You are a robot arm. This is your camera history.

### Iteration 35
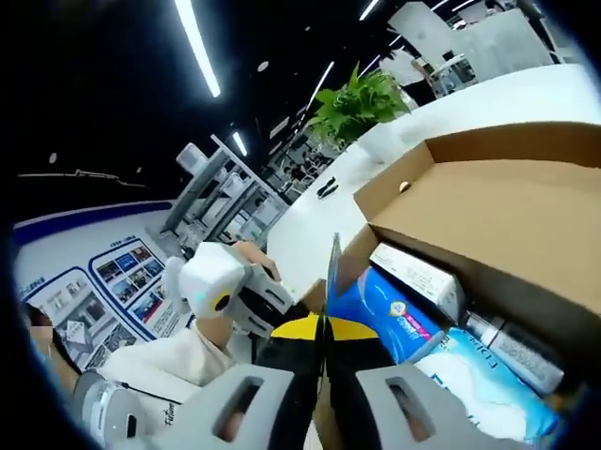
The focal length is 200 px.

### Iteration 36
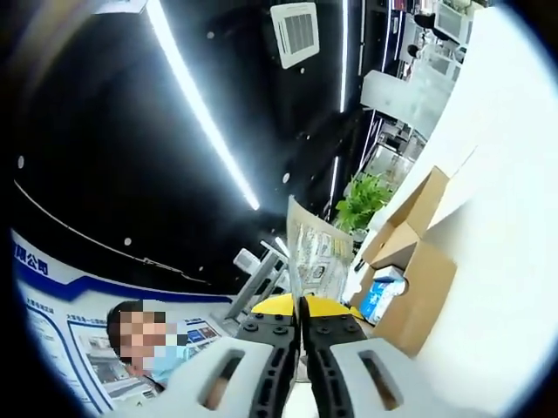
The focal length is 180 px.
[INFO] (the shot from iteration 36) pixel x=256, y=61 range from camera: 1.60 meters

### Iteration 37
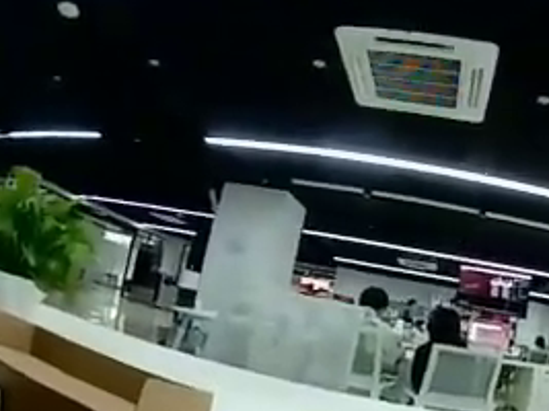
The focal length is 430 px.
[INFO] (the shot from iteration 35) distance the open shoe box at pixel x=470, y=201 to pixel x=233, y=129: 4.31 meters

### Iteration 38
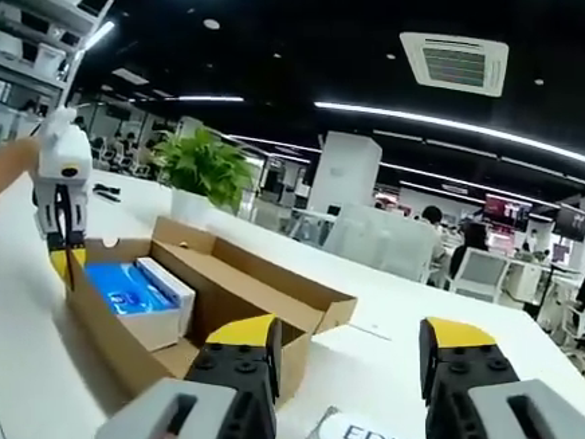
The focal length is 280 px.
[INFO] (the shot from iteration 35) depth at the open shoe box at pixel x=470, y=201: 0.14 meters

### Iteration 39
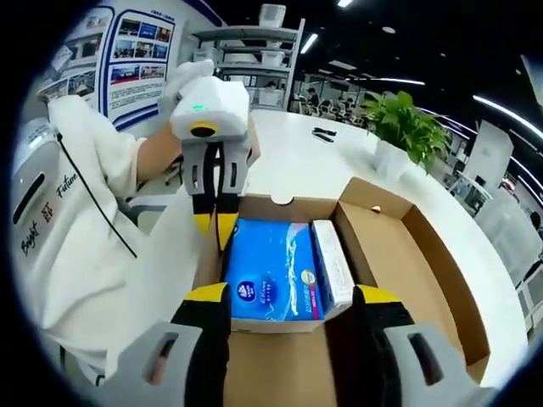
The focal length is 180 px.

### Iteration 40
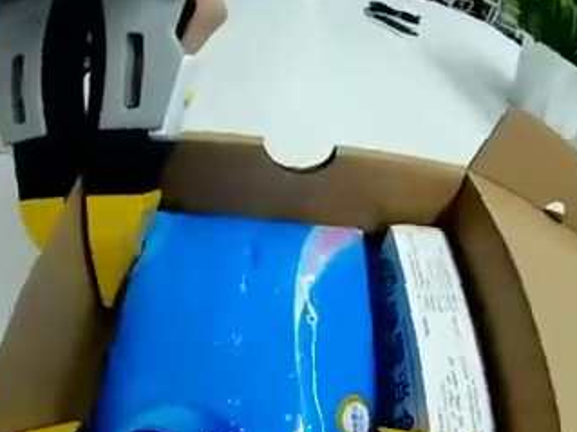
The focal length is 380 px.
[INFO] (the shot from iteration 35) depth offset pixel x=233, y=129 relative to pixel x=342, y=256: 3.22 meters
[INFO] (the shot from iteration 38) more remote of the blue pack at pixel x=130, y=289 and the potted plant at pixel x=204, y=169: The potted plant
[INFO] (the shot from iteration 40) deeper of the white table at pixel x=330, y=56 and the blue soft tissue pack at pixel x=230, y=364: The white table
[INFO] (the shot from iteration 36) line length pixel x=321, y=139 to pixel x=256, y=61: 2.51 meters
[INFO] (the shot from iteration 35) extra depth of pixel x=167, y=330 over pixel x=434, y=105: 0.45 meters
